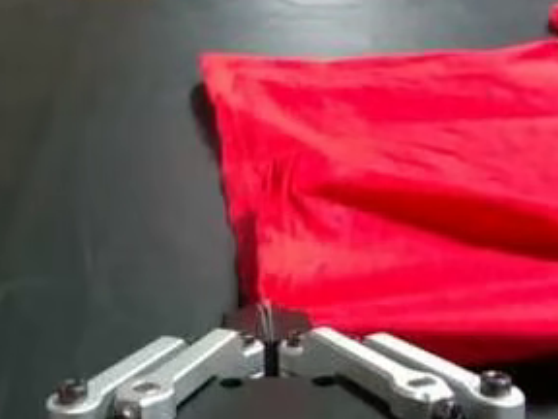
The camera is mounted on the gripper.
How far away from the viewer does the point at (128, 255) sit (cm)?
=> 28.5 centimeters.
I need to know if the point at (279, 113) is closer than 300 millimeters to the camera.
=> No.
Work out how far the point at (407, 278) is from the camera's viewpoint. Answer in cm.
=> 26.5 centimeters.
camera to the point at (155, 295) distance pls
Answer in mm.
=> 265 millimeters.
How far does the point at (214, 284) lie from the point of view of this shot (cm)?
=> 27.3 centimeters.
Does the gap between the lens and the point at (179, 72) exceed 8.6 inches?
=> Yes.
